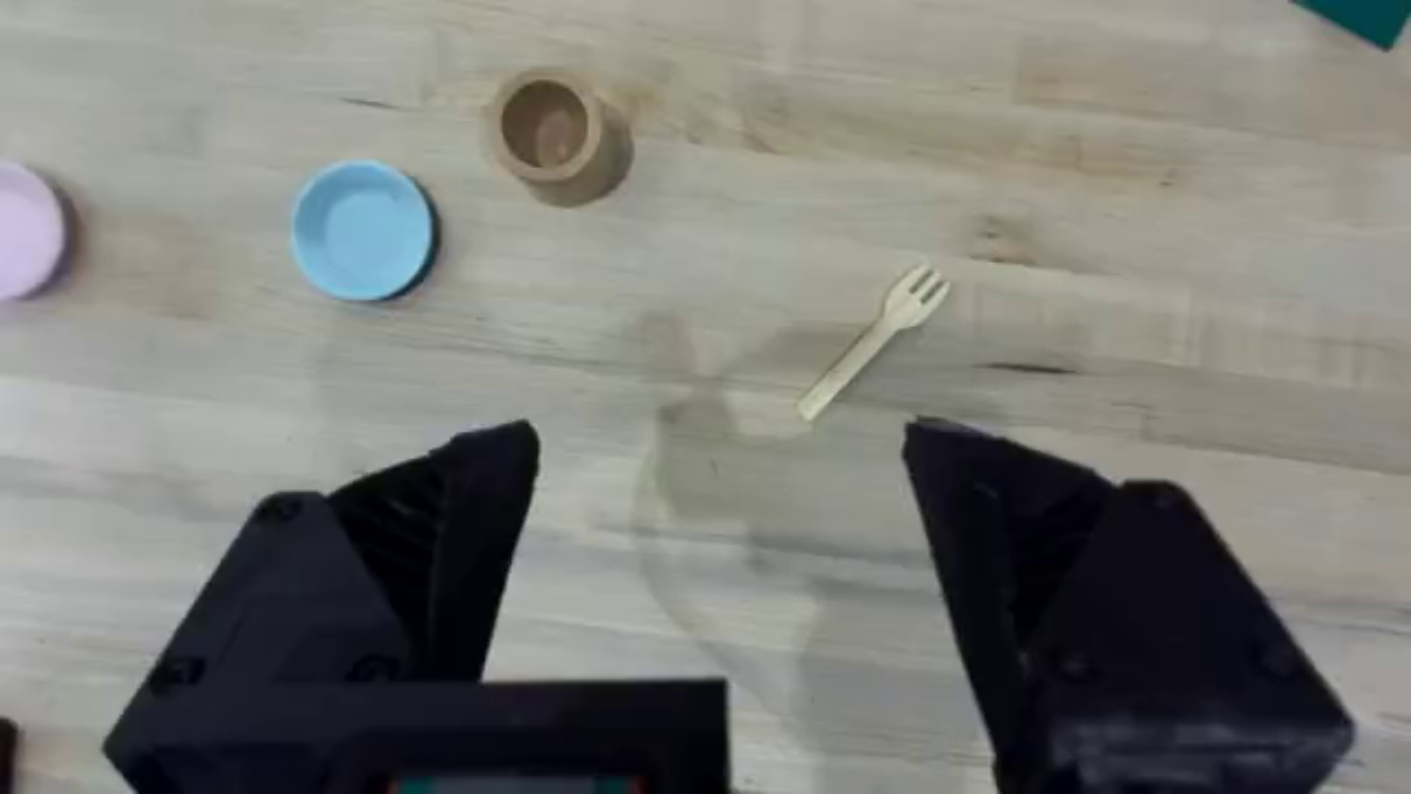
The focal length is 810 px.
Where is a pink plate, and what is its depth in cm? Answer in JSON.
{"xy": [23, 232], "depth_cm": 45.3}
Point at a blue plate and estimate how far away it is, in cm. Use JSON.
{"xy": [362, 228], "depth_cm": 45.7}
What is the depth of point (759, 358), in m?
0.462
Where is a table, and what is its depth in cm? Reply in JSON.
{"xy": [1235, 287], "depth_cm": 46.1}
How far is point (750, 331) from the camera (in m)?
0.462
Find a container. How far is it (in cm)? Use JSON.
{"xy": [547, 133], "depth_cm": 43.3}
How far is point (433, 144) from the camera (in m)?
0.460
